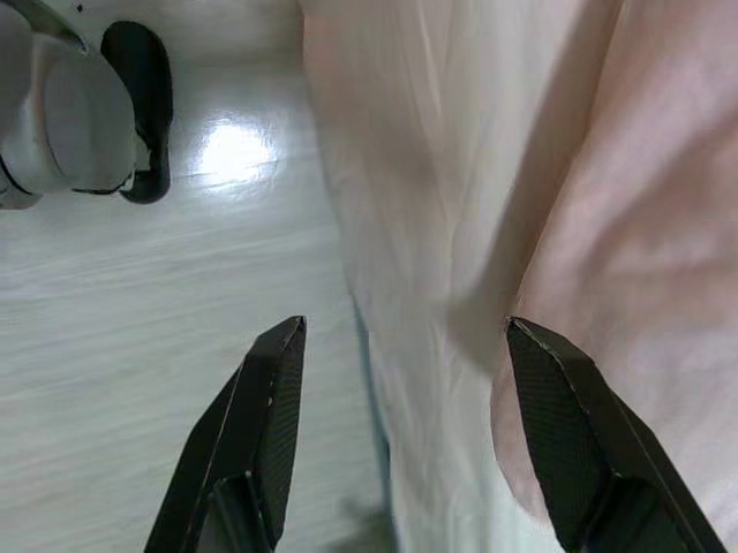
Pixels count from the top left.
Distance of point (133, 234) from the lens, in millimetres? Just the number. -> 565
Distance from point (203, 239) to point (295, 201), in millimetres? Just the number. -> 127
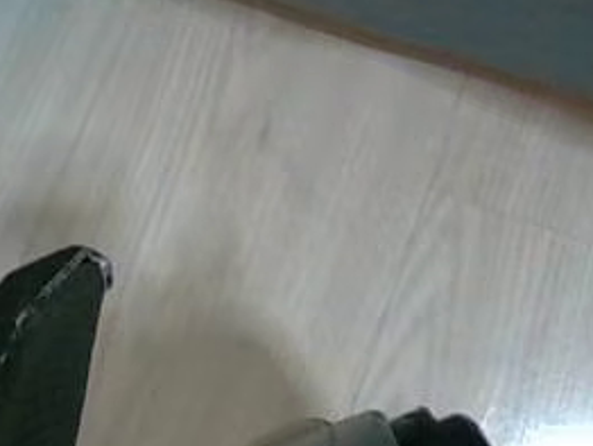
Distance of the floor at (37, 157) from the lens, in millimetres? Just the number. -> 509
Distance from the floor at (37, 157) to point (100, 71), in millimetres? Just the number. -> 59
